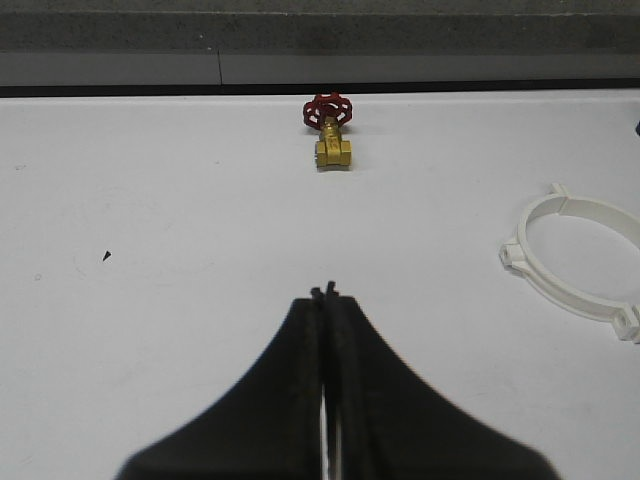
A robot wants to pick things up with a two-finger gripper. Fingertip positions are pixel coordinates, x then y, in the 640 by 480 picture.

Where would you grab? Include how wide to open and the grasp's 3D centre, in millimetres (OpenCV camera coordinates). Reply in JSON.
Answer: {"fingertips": [[309, 133], [353, 137]], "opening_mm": 46, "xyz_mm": [11, -84, 501]}

